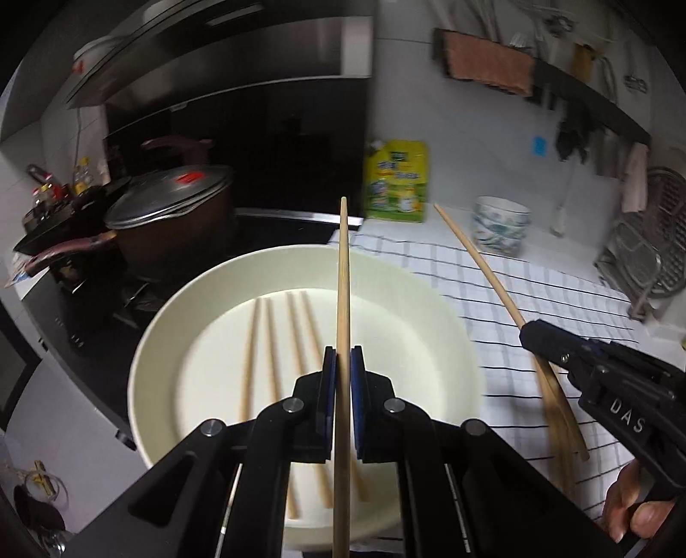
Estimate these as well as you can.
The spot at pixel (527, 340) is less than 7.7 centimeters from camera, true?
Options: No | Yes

No

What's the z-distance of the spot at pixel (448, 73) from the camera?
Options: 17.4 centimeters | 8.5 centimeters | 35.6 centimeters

35.6 centimeters

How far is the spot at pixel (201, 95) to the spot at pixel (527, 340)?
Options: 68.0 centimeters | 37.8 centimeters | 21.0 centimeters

68.0 centimeters

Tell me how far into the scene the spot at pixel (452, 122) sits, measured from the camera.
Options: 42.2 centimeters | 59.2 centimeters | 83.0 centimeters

42.2 centimeters

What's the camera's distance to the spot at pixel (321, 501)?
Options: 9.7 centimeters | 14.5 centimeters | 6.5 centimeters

14.5 centimeters

